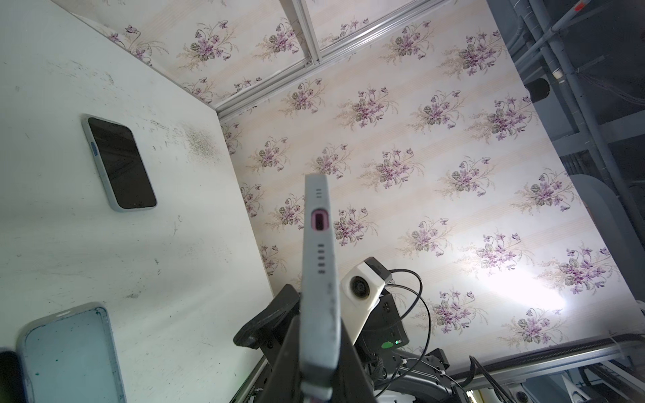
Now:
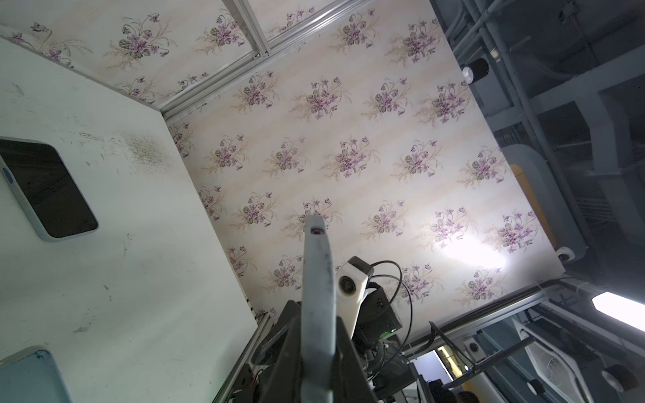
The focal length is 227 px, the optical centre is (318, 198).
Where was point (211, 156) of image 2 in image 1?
[255, 155]
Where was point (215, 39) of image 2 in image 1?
[272, 46]
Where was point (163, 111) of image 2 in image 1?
[218, 110]
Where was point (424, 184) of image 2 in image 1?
[472, 204]
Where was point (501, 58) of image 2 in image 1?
[566, 79]
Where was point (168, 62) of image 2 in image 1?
[229, 65]
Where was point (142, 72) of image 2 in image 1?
[206, 73]
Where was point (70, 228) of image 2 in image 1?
[134, 202]
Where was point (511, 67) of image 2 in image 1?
[578, 89]
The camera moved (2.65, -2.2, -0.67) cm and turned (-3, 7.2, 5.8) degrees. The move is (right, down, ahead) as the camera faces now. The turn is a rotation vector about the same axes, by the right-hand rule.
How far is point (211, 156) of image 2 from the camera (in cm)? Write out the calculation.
Same point in image 1: (255, 155)
Lens distortion: small
Corrected for the turn = (255, 155) rotated by (3, -7.2, -5.8) degrees = (217, 149)
Parallax in y = 149 - 156 = -7 px, too small to triangulate
Depth by eye: about 79.7 cm
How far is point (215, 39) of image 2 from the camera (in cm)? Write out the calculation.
Same point in image 1: (272, 46)
Lens distortion: small, but non-square pixels can throw off triangulation
Depth by eye: about 64.5 cm
